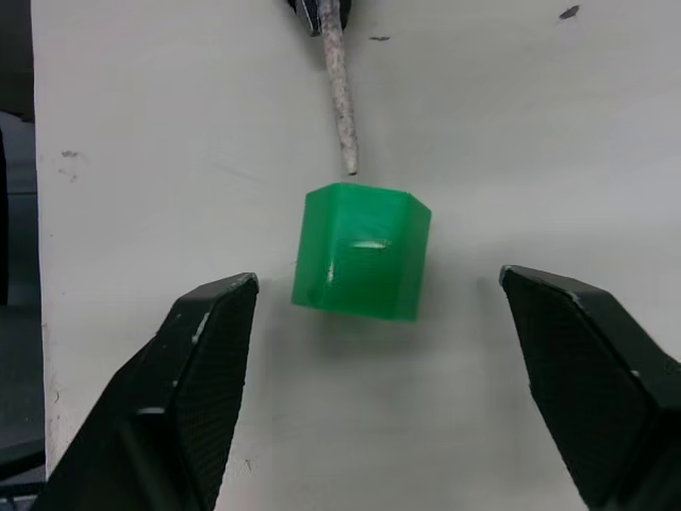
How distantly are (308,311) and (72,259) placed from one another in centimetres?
6.6

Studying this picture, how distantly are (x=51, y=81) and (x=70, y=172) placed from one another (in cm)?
2.9

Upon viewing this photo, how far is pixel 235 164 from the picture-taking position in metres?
0.117

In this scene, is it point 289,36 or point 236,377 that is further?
point 289,36

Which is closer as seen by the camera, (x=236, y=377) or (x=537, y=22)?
(x=236, y=377)

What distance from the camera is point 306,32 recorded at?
122 millimetres

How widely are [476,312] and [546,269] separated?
0.024 meters

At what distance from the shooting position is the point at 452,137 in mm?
120

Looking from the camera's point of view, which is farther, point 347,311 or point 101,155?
point 101,155

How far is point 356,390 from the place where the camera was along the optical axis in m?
0.109

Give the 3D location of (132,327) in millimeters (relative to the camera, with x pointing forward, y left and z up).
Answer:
(111, 56, -20)

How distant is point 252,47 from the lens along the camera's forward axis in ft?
0.399

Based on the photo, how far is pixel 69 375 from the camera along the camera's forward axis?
10.9 cm

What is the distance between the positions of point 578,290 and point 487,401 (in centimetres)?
4.6

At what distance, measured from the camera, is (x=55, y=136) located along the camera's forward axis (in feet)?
0.386

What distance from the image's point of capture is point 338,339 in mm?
111

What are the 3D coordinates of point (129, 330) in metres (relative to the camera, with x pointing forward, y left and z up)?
(0.110, 0.056, -0.021)

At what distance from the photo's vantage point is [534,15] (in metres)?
0.128

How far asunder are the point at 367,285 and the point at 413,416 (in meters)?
0.043

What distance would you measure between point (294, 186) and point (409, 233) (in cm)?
4.0

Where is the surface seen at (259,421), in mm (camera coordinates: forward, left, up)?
(107, 21, -43)
